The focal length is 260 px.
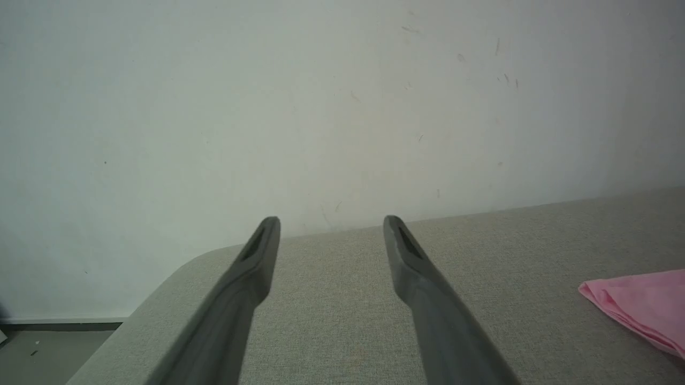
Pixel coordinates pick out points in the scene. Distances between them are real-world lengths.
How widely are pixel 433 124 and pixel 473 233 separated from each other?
23.6 cm

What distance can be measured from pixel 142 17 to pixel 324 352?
65.9 centimetres

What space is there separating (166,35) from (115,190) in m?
0.41

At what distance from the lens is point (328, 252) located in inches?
16.48

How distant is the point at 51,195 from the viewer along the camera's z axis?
67.9 centimetres

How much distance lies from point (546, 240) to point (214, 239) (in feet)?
2.29

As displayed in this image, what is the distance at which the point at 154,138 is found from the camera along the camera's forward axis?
586 millimetres

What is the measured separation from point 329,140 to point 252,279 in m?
0.49

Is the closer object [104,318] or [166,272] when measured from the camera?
[166,272]

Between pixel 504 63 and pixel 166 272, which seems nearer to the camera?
pixel 504 63

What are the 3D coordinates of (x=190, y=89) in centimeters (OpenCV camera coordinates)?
(-31.3, -20.2, 53.7)

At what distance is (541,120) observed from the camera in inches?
19.57

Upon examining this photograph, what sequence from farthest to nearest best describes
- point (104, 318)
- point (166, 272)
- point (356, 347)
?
point (104, 318), point (166, 272), point (356, 347)

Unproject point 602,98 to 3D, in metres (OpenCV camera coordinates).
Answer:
(0.489, -0.167, 0.468)

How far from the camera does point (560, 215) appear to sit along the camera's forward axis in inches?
15.16

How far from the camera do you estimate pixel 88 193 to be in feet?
2.16

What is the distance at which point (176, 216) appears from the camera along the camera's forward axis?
66.7 centimetres

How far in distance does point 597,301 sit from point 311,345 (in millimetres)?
266

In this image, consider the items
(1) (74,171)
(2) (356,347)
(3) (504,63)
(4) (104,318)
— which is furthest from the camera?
(4) (104,318)

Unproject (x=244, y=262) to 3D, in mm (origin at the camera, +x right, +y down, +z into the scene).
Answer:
(-29, 23, 79)

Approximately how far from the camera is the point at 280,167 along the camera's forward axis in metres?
0.59

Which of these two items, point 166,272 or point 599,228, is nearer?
point 599,228

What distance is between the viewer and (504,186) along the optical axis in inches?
21.97
